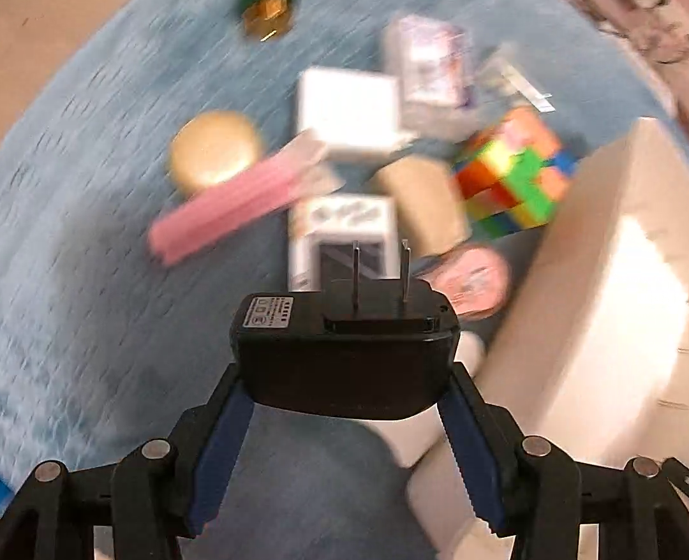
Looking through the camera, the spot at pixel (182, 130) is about 188 millimetres away.
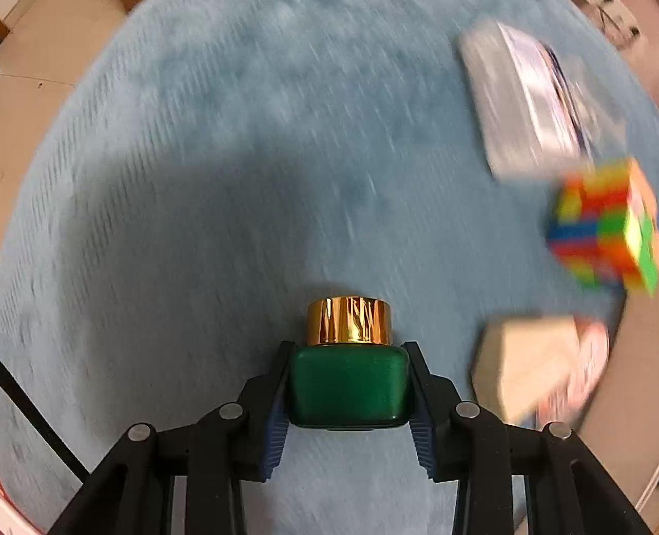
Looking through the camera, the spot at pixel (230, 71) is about 127 millimetres away.
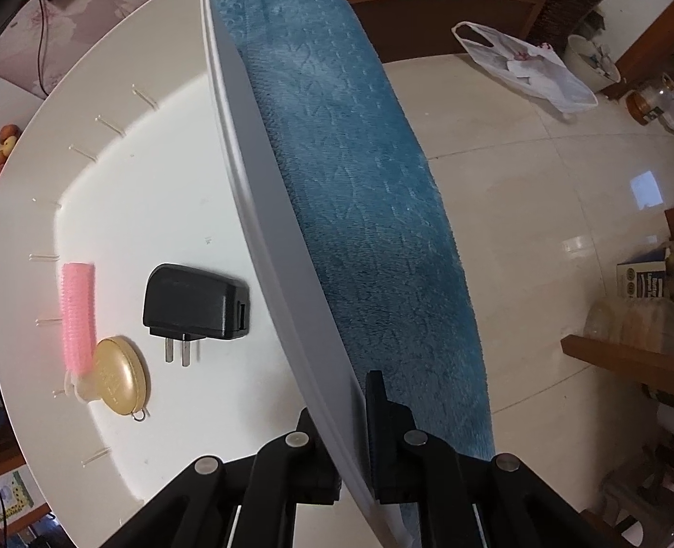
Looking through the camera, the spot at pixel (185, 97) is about 166 millimetres away.
